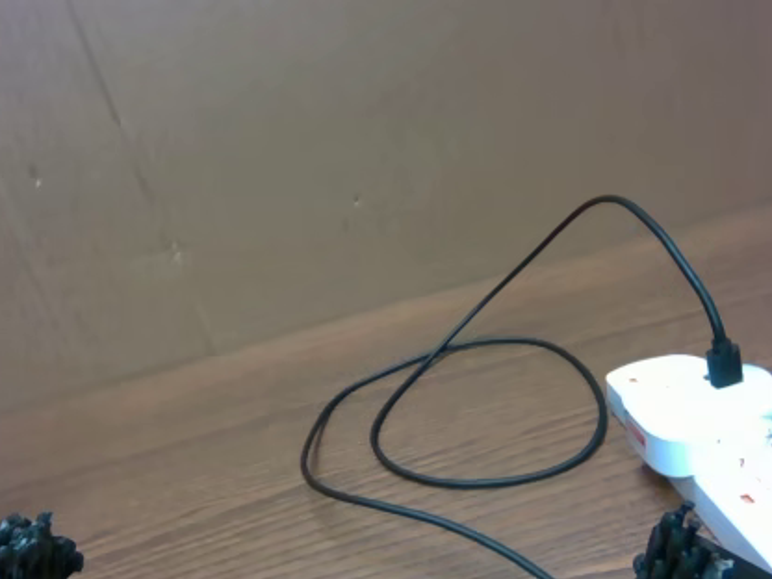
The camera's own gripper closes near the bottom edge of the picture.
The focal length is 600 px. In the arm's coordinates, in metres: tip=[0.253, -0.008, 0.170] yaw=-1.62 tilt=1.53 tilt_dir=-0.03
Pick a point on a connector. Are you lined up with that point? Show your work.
Connector: pixel (722, 355)
Going straight down, the gripper lands: below the picture
Error right in the picture ≈ 0.153 m
Error up in the picture ≈ 0.188 m
Picture right, in the arm's axes = (cos(yaw), sin(yaw)) = (cos(-1.62), sin(-1.62)) = (-0.049, -0.999)
Picture up, in the arm's axes = (-sin(yaw), cos(yaw)) = (0.999, -0.049)
Move = error right × picture right + error up × picture up = 0.153 × (-0.049, -0.999) + 0.188 × (0.999, -0.049) = (0.180, -0.162) m
Goal = tip + move = (0.253, -0.008) + (0.180, -0.162) = (0.433, -0.170) m
Distance to move = √(0.180² + (-0.162)²) = 0.242 m
Lined up (within 0.02 m)? 0.242 ≥ 0.02, so no
